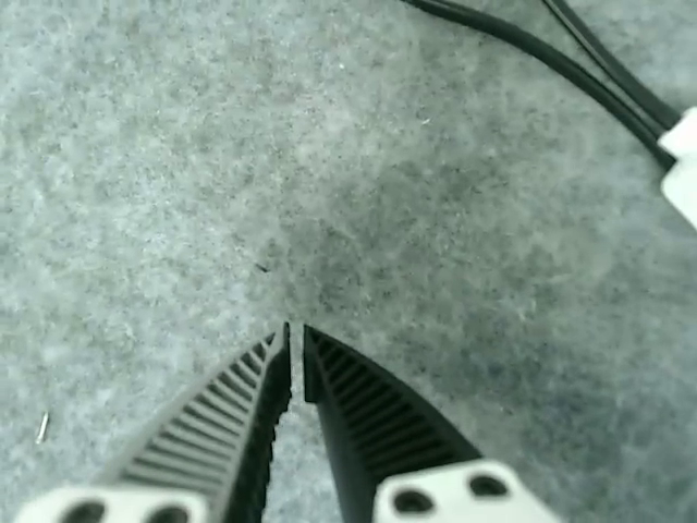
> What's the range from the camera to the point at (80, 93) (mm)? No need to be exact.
136
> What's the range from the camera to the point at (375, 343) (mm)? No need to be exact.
124
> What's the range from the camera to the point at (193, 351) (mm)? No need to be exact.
132
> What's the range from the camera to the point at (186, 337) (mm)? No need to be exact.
132
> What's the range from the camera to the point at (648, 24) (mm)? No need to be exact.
106
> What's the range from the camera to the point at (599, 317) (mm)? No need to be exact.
118
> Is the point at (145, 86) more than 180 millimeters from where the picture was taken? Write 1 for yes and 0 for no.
0
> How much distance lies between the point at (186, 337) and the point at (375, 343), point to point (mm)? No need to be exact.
50
